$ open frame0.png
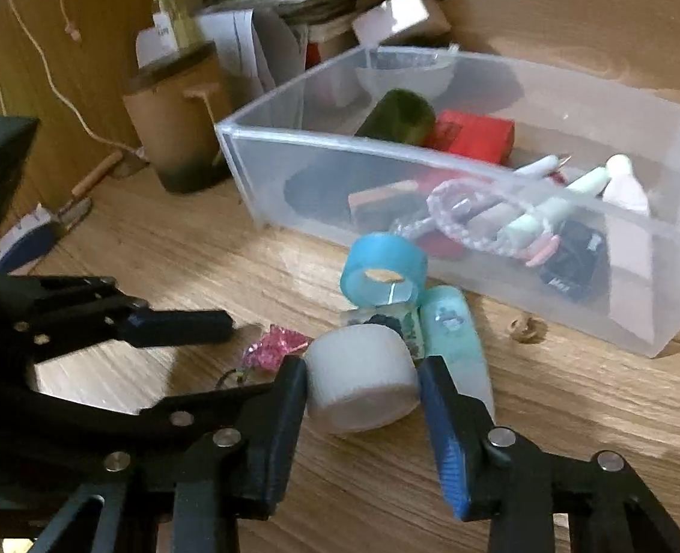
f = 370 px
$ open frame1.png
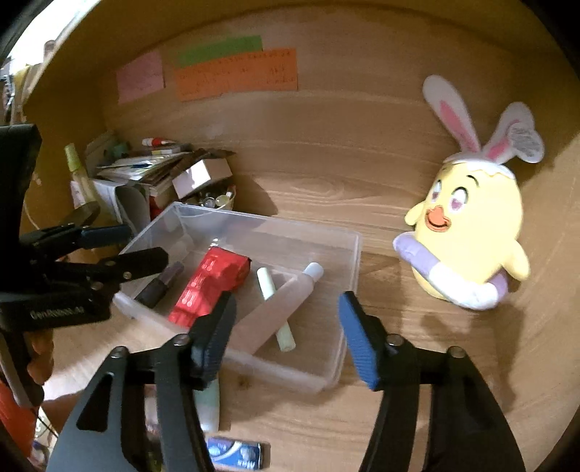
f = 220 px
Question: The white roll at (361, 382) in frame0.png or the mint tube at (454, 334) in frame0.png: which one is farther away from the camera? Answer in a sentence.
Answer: Between the white roll at (361, 382) in frame0.png and the mint tube at (454, 334) in frame0.png, the object deeper in the scene is the mint tube.

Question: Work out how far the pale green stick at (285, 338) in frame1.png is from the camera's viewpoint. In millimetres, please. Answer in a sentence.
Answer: The camera's distance to the pale green stick at (285, 338) in frame1.png comes out to 198 millimeters.

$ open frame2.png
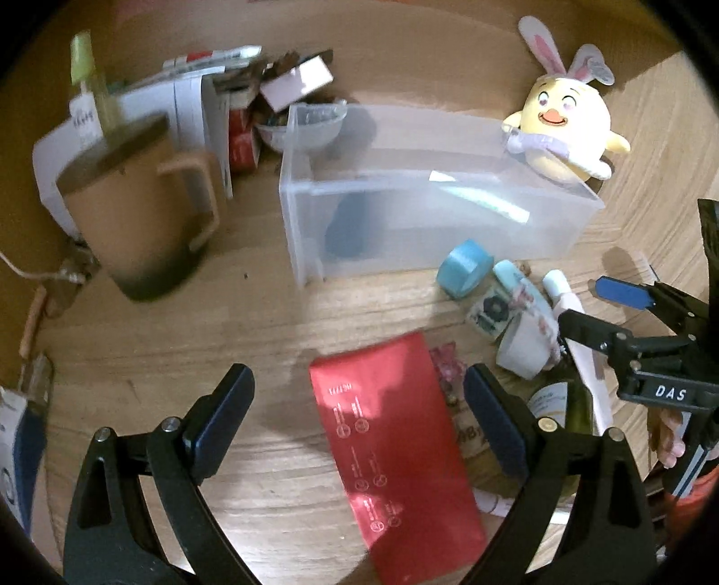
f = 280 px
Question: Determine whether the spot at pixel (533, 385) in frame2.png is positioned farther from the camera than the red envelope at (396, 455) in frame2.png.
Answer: yes

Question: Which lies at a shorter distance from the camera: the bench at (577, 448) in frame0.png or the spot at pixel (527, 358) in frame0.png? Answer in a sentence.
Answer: Looking at the bench at (577, 448) in frame0.png and the spot at pixel (527, 358) in frame0.png, what sits nearer the lens is the bench at (577, 448) in frame0.png.

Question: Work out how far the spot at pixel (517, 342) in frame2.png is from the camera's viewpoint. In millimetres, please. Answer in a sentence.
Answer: Along the camera's viewing axis, the spot at pixel (517, 342) in frame2.png is 131 millimeters out.

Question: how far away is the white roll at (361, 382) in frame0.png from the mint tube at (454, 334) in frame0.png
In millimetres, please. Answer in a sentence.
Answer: The real-world distance between the mint tube at (454, 334) in frame0.png and the white roll at (361, 382) in frame0.png is approximately 52 millimeters.

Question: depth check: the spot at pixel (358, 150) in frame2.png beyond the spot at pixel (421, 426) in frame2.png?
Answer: yes

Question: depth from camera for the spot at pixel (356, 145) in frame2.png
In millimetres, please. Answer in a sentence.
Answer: The camera sees the spot at pixel (356, 145) in frame2.png at a depth of 233 millimeters.

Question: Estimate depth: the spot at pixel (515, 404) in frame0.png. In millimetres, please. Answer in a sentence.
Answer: The depth of the spot at pixel (515, 404) in frame0.png is 128 millimeters.

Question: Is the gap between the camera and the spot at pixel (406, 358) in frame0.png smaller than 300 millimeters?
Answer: yes

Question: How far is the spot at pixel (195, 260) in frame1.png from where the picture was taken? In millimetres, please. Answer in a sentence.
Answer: The distance from the camera to the spot at pixel (195, 260) in frame1.png is 298 millimeters.

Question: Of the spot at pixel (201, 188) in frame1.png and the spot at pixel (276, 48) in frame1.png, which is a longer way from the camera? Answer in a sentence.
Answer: Between the spot at pixel (201, 188) in frame1.png and the spot at pixel (276, 48) in frame1.png, the one lying at greater depth is the spot at pixel (201, 188) in frame1.png.

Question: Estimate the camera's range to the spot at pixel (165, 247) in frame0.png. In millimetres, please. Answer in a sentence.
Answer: Seen from the camera, the spot at pixel (165, 247) in frame0.png lies at a depth of 245 millimeters.

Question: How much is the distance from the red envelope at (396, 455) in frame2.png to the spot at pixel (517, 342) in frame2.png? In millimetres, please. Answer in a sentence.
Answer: The real-world distance between the red envelope at (396, 455) in frame2.png and the spot at pixel (517, 342) in frame2.png is approximately 85 millimeters.

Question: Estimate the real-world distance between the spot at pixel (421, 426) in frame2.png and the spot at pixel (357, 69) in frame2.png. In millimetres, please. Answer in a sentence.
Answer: Measured in 3D, the distance from the spot at pixel (421, 426) in frame2.png to the spot at pixel (357, 69) in frame2.png is 354 millimeters.

